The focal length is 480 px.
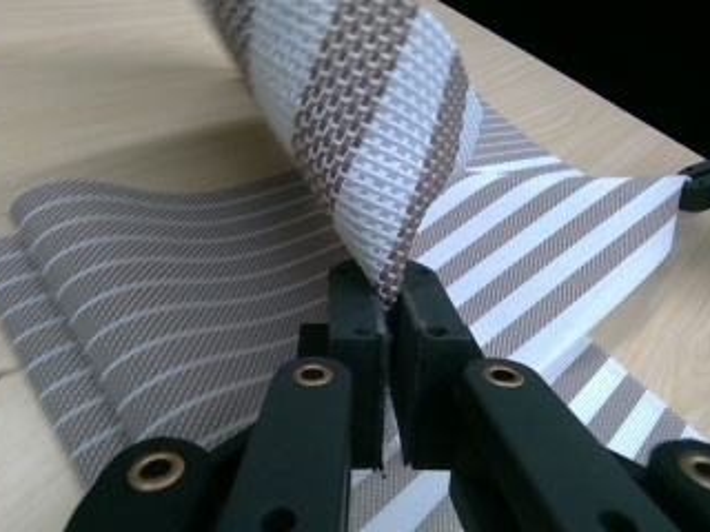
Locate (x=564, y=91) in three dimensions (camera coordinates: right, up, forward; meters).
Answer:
(0.227, 0.189, 0.529)

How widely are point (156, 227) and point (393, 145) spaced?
0.508 feet

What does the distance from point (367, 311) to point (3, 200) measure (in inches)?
8.66

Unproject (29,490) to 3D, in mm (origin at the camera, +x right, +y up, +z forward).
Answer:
(-105, -73, 150)

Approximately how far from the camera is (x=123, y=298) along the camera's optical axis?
0.577 feet

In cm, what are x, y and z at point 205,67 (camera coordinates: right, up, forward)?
(-11.4, 15.0, 35.9)

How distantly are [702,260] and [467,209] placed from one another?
21.8cm

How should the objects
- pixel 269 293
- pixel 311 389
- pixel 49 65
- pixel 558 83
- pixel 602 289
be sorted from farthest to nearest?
pixel 558 83, pixel 49 65, pixel 602 289, pixel 269 293, pixel 311 389

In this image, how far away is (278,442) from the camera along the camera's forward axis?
0.058 m

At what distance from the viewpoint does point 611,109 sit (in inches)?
20.79

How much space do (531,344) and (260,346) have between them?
124 millimetres

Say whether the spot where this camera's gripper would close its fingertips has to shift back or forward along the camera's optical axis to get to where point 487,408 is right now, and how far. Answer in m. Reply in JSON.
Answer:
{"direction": "back", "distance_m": 0.048}

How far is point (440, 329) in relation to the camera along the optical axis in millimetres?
84

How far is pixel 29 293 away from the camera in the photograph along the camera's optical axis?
0.185 meters

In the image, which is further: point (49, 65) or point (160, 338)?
point (49, 65)

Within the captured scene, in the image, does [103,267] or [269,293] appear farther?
[269,293]

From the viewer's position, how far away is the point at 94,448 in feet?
0.514

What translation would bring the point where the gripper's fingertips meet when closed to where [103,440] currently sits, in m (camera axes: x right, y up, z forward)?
(-0.090, -0.051, 0.044)

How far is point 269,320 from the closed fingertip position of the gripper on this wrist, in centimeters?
11.0

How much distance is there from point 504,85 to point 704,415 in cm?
35.4

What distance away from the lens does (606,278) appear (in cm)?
26.0

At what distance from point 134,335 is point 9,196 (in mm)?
122

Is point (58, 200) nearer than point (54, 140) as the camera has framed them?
Yes

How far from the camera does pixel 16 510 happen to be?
0.476 ft

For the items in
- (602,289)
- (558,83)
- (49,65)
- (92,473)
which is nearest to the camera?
(92,473)

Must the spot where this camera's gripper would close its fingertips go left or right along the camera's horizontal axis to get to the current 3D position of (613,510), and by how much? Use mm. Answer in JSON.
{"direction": "right", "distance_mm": 21}

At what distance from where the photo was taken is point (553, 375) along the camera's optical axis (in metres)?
0.242
